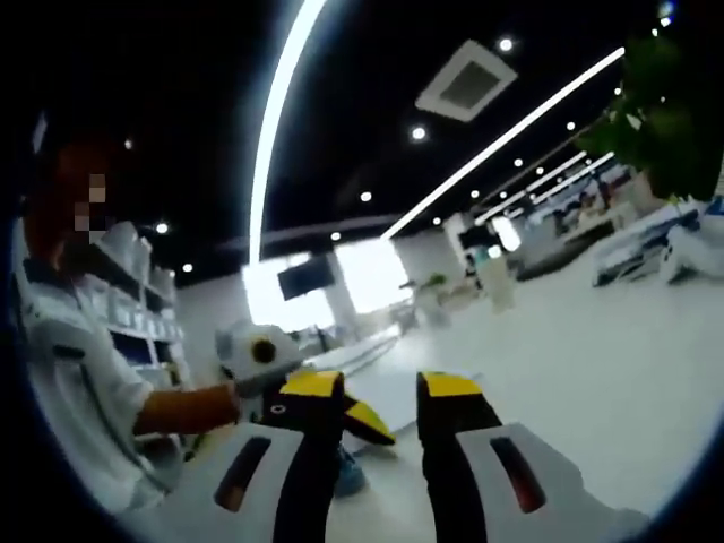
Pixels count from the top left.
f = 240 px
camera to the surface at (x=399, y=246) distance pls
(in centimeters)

560.8 cm from the camera.

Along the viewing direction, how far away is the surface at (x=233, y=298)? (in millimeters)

3890 mm from the camera.

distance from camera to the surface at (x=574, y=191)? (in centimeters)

The depth is 361.8 cm.

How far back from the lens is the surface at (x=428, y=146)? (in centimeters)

331.4 cm.

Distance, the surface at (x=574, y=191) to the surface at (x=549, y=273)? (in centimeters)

About 489.7 cm apart.

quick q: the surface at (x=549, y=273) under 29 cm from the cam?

Nope.

